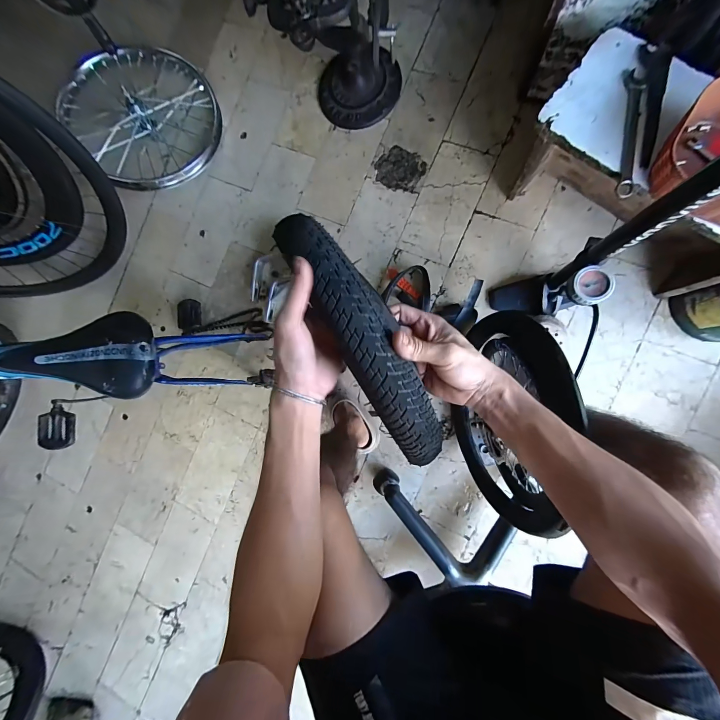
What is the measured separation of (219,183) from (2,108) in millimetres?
415

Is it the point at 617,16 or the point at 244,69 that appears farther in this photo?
the point at 244,69

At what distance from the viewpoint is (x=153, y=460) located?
3.067 ft

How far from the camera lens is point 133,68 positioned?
0.865 metres

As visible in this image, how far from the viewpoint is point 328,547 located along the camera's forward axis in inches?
12.77

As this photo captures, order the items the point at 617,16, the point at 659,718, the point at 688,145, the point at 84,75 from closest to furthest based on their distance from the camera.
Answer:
the point at 659,718
the point at 688,145
the point at 617,16
the point at 84,75

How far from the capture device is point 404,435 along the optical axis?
324 mm

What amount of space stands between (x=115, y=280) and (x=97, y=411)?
397mm

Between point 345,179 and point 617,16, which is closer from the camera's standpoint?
point 617,16

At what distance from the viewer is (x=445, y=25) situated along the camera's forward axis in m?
0.775

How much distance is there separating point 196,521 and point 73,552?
1.394 ft

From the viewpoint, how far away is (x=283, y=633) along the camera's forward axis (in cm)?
27.2

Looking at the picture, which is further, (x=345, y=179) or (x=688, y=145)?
(x=345, y=179)

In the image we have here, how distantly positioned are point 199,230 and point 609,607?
111.2cm

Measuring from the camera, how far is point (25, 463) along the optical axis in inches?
37.76

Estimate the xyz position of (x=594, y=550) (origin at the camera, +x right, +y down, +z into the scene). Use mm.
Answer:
(201, 163, 267)

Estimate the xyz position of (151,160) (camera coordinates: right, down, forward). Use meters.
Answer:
(-0.576, -0.550, 0.861)

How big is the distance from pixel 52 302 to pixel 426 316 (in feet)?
3.892

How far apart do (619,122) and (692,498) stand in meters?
0.583

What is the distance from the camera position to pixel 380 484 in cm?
75.0

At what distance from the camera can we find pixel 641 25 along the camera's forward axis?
548 millimetres

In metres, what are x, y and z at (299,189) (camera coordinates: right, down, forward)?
(-0.166, -0.468, 0.856)

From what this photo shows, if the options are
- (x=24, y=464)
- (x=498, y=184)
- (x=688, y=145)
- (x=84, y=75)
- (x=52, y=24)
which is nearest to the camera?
(x=688, y=145)
